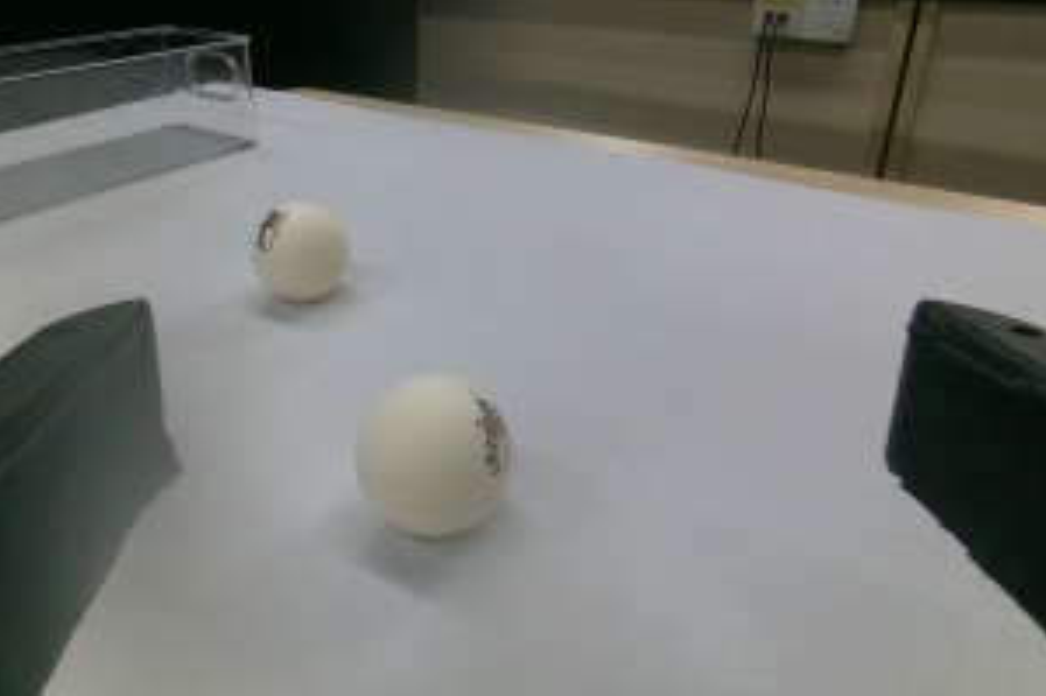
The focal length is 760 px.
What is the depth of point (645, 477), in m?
0.213
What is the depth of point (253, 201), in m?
0.424
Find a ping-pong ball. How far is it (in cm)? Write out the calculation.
Location: (432, 435)
Opposite edges: (433, 375), (433, 533)
Size in pixels = 533 - 375 = 158 px
Real size ~ 3.7 cm
Distance from the camera = focal length * real size / size in pixels = 760 * 3.7 / 158 = 17.8 cm
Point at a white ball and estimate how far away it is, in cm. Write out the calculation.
Location: (299, 253)
Opposite edges: (253, 251), (348, 251)
Size in pixels = 348 - 253 = 95 px
Real size ~ 3.7 cm
Distance from the camera = focal length * real size / size in pixels = 760 * 3.7 / 95 = 29.6 cm
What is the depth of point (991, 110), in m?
1.263
